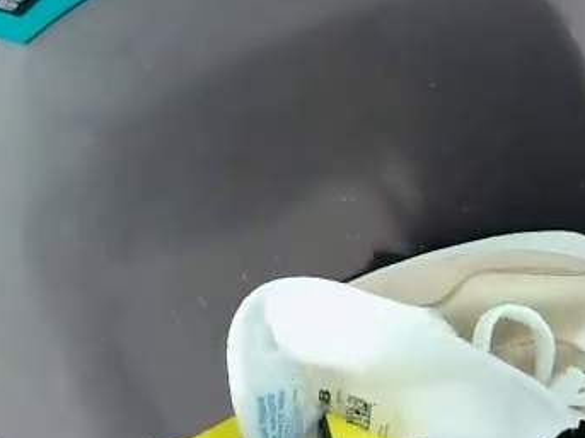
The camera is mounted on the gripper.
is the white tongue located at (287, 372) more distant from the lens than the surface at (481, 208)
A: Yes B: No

B

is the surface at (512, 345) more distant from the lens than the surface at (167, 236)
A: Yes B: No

B

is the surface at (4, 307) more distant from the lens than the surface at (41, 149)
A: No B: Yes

B

